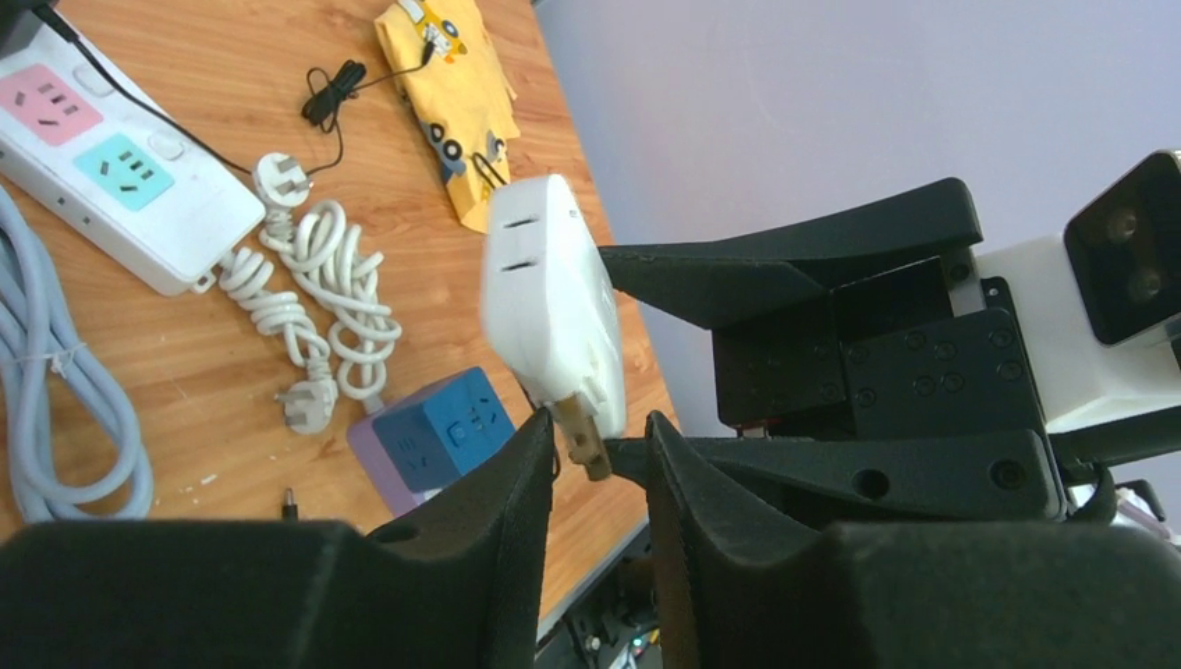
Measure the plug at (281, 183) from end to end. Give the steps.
Physical size: about 3.4 cm
Opposite edges: (265, 157), (295, 206)
Size in pixels = sqrt((295 - 265)^2 + (206 - 157)^2) = 57 px
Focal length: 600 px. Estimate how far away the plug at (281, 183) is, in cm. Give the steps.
Depth = focal length * physical size / size in pixels = 600 * 3.4 / 57 = 35.8 cm
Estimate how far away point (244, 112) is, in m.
0.42
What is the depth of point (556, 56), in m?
0.89
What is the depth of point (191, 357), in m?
0.35
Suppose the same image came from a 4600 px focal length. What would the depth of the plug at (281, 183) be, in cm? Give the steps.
Depth = focal length * physical size / size in pixels = 4600 * 3.4 / 57 = 274.4 cm
